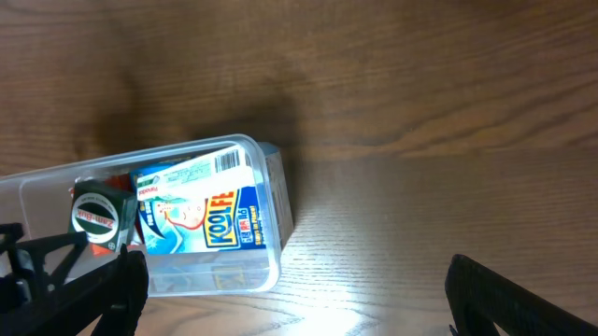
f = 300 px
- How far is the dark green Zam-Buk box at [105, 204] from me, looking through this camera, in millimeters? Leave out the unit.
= 318
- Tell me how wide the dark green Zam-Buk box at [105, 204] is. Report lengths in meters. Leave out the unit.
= 0.065
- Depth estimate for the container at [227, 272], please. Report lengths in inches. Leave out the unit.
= 12.2
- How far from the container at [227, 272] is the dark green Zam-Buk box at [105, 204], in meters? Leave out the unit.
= 0.148
